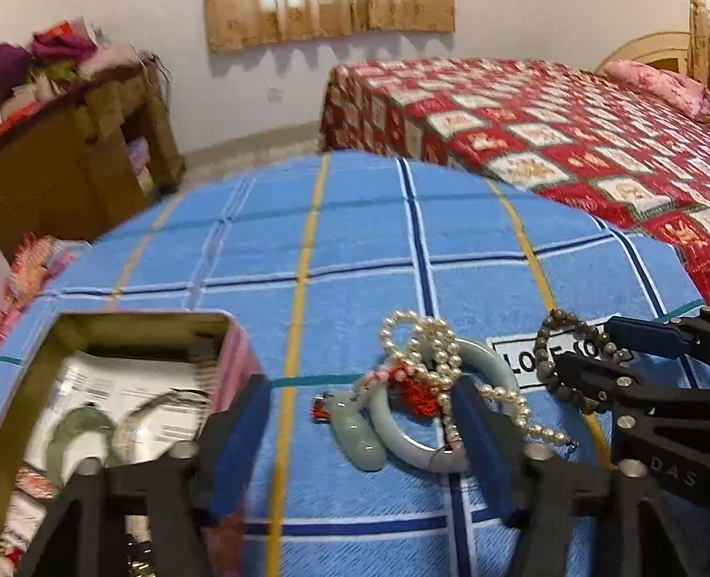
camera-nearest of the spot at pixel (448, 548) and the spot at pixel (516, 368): spot at pixel (448, 548)
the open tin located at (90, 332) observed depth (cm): 17.6
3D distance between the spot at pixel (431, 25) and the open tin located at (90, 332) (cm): 232.0
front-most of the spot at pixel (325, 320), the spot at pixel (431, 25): spot at pixel (325, 320)
